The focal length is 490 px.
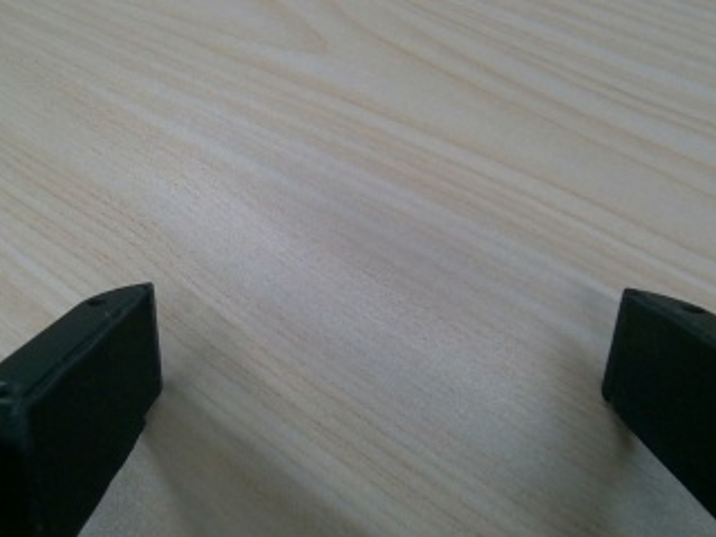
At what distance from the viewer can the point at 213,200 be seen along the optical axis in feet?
0.394

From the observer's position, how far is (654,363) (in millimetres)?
77

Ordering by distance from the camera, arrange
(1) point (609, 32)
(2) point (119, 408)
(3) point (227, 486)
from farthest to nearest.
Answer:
(1) point (609, 32)
(3) point (227, 486)
(2) point (119, 408)

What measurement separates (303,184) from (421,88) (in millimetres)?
47

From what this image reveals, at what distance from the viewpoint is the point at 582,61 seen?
14.9 cm

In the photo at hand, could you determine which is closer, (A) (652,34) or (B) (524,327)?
(B) (524,327)

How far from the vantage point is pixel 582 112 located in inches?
5.47

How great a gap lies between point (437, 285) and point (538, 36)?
0.306 ft

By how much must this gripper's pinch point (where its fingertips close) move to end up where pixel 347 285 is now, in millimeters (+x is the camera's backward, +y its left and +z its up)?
(1, 5, 3)

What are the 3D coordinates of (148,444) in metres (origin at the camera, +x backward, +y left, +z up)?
(-0.094, 0.042, -0.035)

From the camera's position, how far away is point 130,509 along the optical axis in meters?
0.089

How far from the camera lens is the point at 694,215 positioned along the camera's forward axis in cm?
12.5

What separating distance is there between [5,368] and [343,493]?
0.063 m

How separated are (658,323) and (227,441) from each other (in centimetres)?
7.9

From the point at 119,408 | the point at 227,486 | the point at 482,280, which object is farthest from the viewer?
the point at 482,280

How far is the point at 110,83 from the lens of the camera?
137 millimetres

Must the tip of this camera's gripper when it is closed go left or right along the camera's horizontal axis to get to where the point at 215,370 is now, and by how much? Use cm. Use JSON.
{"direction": "left", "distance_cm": 3.3}

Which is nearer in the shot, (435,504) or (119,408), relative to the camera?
(119,408)

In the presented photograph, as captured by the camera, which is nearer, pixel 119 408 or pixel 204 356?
pixel 119 408

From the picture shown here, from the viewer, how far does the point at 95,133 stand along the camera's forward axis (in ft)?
0.421

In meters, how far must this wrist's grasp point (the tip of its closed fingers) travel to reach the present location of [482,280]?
0.026

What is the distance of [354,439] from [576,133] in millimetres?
101

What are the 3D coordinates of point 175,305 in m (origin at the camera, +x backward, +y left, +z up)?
(-0.107, 0.041, -0.008)

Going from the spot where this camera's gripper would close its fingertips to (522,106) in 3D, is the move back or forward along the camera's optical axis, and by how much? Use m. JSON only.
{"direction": "forward", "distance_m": 0.026}

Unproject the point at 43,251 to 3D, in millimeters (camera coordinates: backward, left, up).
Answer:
(-112, 75, 4)

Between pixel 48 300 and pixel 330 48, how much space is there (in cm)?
10.5

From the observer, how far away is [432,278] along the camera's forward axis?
0.113 metres
